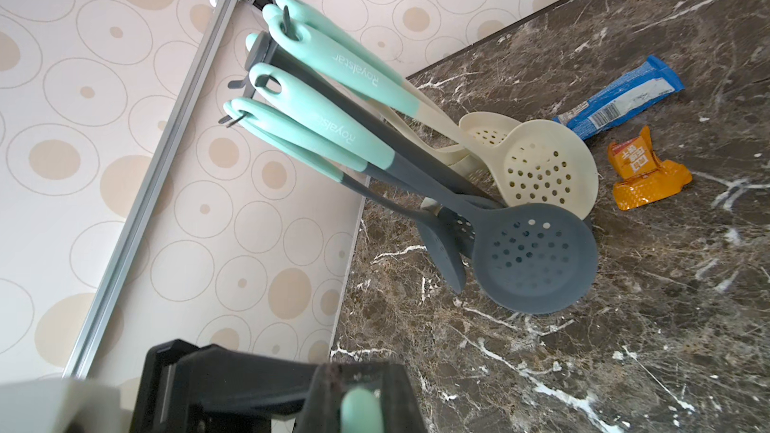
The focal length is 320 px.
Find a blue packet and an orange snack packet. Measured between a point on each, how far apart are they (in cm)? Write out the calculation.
Blue packet: pixel (649, 83), depth ≈ 37.0 cm
Orange snack packet: pixel (655, 178), depth ≈ 34.6 cm
Gap in the image plane ≈ 10.6 cm
Depth gap = 37.0 − 34.6 = 2.4 cm
Total distance = √(gap in the image plane² + depth gap²) = √(10.6² + 2.4²) = 10.9 cm
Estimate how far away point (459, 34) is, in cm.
67.9
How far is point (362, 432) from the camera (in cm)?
6.5
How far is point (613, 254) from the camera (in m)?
0.36
